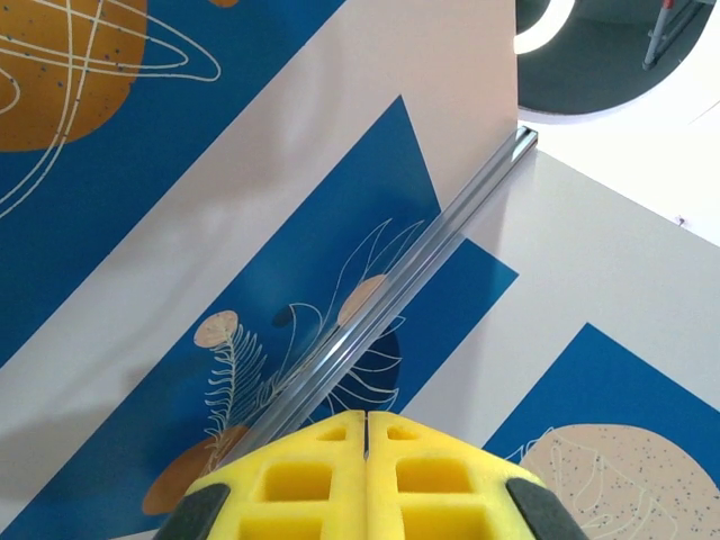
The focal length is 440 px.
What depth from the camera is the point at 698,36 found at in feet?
5.37

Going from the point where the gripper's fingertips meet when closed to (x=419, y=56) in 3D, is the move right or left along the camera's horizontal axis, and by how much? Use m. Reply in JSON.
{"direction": "right", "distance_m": 0.057}

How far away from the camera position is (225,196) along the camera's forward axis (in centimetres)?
37.0

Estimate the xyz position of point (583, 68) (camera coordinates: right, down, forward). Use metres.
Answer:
(1.134, -1.025, 2.231)

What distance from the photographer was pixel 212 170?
0.35 m

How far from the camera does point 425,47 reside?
1.448 feet

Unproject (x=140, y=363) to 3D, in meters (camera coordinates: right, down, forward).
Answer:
(-0.207, 0.089, 0.412)

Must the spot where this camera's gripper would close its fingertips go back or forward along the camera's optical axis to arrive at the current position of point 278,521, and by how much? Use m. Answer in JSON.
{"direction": "back", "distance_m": 0.034}

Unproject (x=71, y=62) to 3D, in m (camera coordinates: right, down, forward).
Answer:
(-0.161, -0.115, 0.243)

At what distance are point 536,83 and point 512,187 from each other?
2135mm

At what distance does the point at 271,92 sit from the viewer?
34.5 cm

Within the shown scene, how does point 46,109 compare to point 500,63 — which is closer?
point 46,109

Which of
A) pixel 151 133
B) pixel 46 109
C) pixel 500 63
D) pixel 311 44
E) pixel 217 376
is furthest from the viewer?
pixel 500 63

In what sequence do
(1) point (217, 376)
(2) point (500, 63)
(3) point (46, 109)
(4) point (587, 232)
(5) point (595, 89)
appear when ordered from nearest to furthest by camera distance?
(3) point (46, 109) < (1) point (217, 376) < (2) point (500, 63) < (4) point (587, 232) < (5) point (595, 89)

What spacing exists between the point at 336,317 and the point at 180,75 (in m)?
0.41

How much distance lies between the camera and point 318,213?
0.47 meters

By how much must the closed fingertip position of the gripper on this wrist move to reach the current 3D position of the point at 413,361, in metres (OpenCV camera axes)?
(0.075, 0.100, 0.551)

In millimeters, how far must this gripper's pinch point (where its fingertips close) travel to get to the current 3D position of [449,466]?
26

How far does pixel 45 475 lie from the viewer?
0.41 meters

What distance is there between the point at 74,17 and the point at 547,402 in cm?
60.7

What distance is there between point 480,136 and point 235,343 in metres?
0.43

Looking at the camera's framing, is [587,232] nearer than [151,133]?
No

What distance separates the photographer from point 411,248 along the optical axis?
670 mm

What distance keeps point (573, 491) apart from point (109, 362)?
534 millimetres

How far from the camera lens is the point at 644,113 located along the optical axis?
1915 mm

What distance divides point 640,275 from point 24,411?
2.299 feet

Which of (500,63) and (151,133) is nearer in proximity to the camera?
(151,133)
